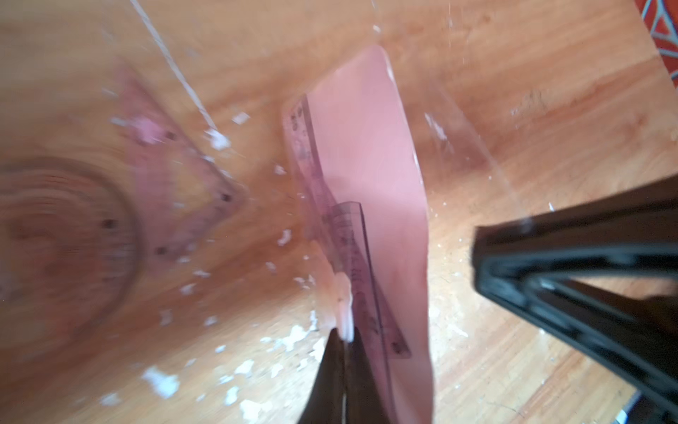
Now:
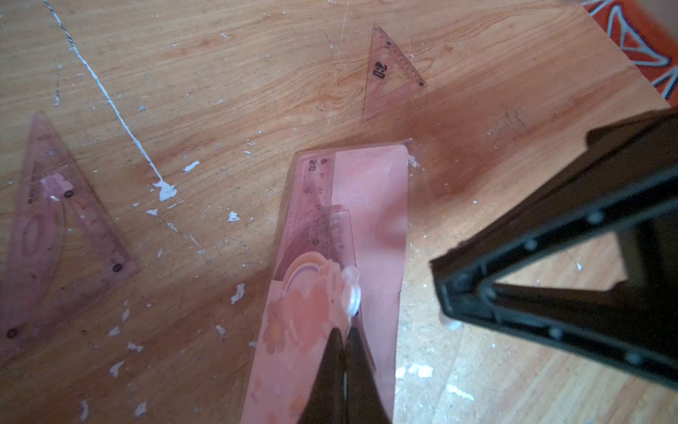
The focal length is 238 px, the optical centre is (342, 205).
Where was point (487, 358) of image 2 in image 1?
[482, 306]
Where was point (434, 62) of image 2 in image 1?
[471, 32]
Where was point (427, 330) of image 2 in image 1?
[438, 281]
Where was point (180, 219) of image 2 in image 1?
[233, 168]
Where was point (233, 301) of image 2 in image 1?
[281, 244]
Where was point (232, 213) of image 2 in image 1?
[278, 166]
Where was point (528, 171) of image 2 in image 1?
[541, 152]
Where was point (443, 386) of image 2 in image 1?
[446, 324]
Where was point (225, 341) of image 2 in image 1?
[275, 275]
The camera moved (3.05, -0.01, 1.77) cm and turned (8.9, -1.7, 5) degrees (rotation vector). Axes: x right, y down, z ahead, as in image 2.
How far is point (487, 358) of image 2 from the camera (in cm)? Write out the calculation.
In image 1: (482, 306)
Lens distortion: small, but non-square pixels can throw off triangulation
Estimated depth: about 16.1 cm
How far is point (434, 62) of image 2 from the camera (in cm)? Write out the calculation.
In image 1: (471, 32)
Lens distortion: small, but non-square pixels can throw off triangulation
Estimated depth: about 23.6 cm
